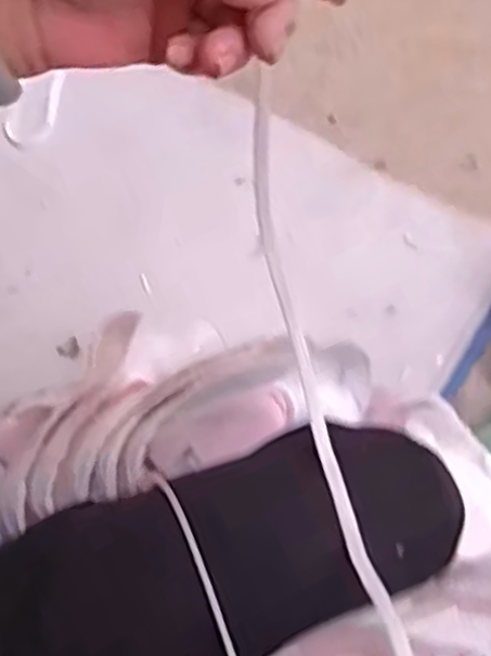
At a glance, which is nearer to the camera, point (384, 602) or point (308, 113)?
point (384, 602)

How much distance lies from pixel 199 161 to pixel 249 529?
67.1 centimetres

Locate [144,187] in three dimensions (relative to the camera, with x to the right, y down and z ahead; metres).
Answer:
(-0.129, -0.182, 1.026)

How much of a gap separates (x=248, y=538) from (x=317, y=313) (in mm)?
493

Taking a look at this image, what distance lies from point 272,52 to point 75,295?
71.2 centimetres

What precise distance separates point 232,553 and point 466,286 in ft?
1.866

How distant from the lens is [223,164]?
1017 mm

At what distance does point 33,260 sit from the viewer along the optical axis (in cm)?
99.2

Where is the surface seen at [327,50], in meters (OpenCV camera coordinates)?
(0.113, -0.373, 1.049)

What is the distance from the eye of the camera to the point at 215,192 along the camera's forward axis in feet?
3.308

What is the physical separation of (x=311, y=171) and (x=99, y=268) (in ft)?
0.969

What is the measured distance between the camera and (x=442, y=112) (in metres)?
1.019

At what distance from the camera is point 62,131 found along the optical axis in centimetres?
103.7

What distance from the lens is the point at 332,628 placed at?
40.5 cm

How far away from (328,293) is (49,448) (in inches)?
16.49

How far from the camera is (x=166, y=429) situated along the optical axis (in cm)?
63.4

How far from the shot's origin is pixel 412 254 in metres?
0.940

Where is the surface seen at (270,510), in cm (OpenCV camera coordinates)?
(1.5, 10.6, 44.6)

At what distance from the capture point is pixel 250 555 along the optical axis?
435 mm
